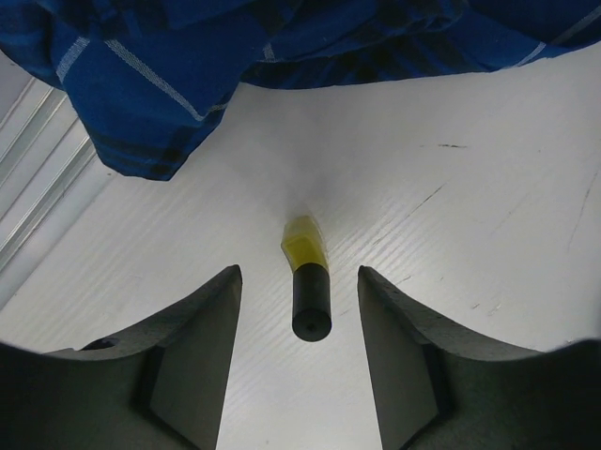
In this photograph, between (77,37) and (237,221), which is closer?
(77,37)

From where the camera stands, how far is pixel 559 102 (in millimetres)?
159

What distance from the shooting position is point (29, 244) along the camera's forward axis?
0.660 ft

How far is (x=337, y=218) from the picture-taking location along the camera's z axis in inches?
7.17

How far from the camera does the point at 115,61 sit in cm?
10.4

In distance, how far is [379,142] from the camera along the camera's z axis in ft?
0.551

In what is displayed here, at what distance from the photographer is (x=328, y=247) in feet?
0.616

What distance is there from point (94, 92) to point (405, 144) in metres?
0.124

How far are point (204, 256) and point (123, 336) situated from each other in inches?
4.49

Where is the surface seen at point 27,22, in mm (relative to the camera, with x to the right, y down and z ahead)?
(-74, -56, 99)

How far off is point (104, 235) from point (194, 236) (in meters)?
0.048

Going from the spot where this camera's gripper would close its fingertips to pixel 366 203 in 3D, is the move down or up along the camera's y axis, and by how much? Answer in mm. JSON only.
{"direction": "up", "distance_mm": 30}

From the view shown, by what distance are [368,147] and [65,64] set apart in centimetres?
11.8

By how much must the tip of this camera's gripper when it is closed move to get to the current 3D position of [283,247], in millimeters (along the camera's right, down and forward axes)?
(-7, -10, 14)

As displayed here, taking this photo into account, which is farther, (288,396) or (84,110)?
(288,396)

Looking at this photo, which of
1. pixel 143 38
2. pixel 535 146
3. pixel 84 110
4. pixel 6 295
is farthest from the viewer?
pixel 6 295

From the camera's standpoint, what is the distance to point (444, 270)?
0.191 m

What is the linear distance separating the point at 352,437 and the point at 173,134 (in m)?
0.212

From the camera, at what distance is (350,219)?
0.597 feet

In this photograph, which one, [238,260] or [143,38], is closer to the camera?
[143,38]

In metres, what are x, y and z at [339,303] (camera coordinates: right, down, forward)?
(0.020, 0.039, 0.200)

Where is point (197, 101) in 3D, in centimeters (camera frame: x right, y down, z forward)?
(-3.4, -4.1, 11.8)

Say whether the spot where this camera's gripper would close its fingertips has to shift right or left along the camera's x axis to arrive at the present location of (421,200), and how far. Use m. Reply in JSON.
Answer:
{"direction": "right", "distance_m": 0.059}

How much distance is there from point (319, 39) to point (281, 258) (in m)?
0.109

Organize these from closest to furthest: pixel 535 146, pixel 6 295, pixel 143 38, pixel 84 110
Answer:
pixel 143 38
pixel 84 110
pixel 535 146
pixel 6 295

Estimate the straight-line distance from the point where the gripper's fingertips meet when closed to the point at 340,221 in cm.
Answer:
4.4

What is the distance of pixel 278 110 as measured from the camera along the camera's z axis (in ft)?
0.538
